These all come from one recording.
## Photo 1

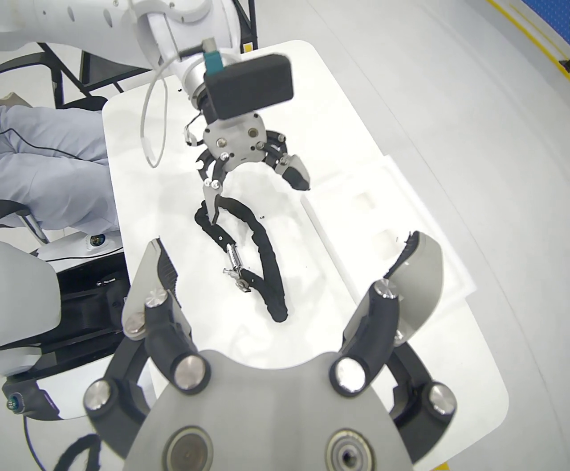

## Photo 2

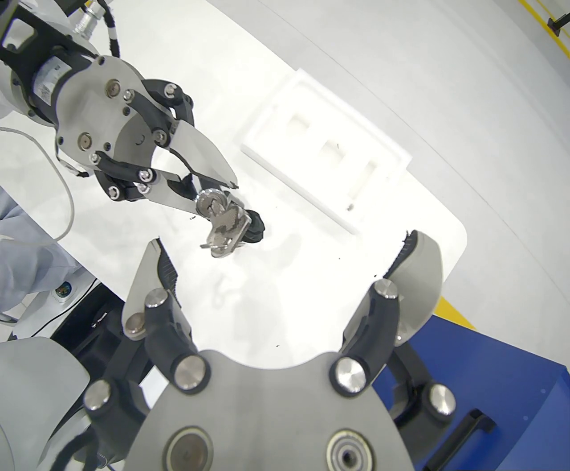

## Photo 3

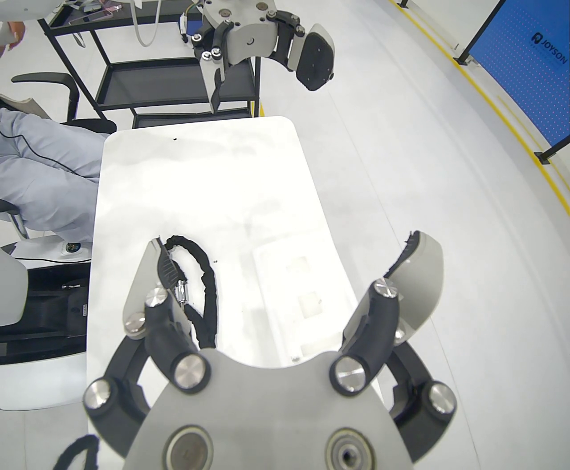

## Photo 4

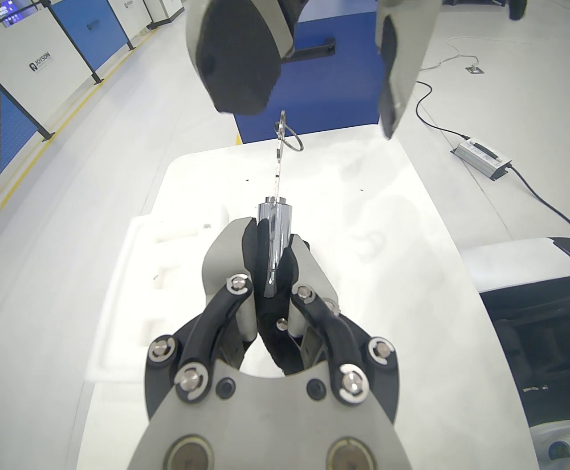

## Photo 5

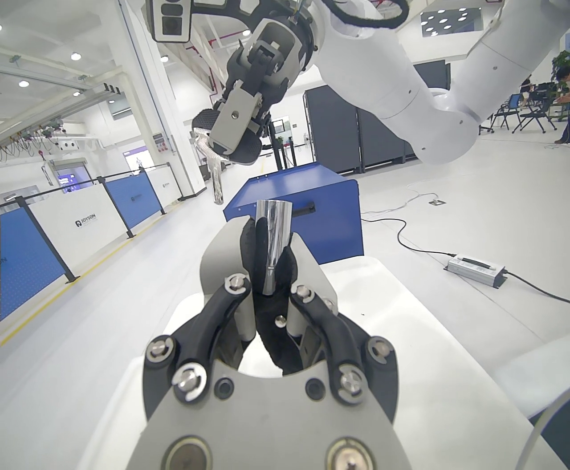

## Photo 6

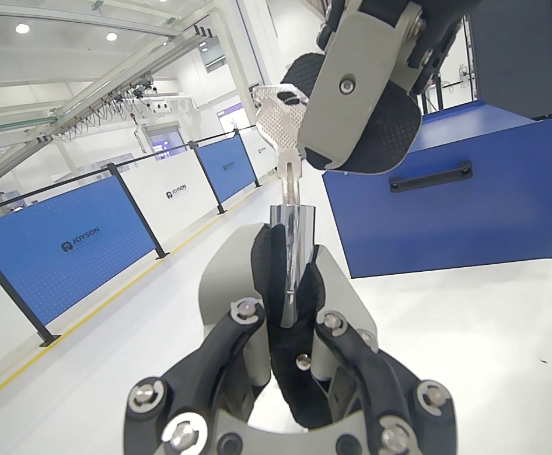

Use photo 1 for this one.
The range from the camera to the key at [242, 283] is 39.9 centimetres.
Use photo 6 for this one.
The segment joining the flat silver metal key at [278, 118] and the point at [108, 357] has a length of 217.0 centimetres.
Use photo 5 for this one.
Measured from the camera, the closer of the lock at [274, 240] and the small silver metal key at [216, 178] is the lock.
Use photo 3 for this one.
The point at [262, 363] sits 44.7 centimetres from the camera.
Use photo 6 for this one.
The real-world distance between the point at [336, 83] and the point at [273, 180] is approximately 568.3 centimetres.
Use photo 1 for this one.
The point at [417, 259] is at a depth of 8.6 centimetres.
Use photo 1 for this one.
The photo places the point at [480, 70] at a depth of 136.8 centimetres.
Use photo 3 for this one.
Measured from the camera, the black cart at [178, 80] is 106.3 centimetres away.
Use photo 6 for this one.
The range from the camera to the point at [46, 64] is 504.2 centimetres.
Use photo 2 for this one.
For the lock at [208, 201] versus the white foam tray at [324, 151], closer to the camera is the lock.
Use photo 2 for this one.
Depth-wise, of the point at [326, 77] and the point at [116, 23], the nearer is the point at [116, 23].
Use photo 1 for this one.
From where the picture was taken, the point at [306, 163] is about 47.9 centimetres away.
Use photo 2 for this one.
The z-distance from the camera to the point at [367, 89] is 113.9 centimetres.
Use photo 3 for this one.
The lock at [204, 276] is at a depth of 49.3 centimetres.
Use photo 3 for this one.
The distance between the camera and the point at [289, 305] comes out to 46.7 centimetres.
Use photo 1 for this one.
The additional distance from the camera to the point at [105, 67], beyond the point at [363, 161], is 38.8 centimetres.
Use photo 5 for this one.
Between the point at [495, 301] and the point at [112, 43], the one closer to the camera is the point at [495, 301].
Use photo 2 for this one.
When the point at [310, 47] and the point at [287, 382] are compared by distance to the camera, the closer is the point at [287, 382].
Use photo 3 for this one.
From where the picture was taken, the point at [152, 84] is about 103.8 centimetres away.
